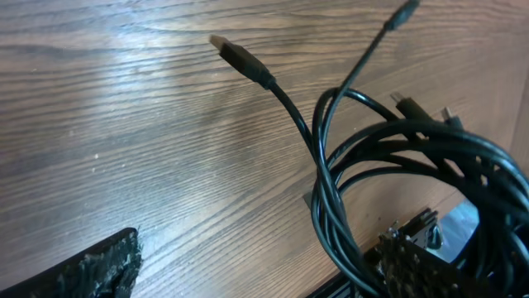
Looking down the gripper's axis, the fingertips are behind the pale-tipped plug at [221, 41] by 17.1 centimeters.
From the hand camera's perspective, the pale-tipped plug at [221, 41] is offset from the gripper centerline by 5.4 centimeters up.
The left/right gap between the gripper fingers and the pale-tipped plug at [221, 41] measures 3.7 centimeters left.
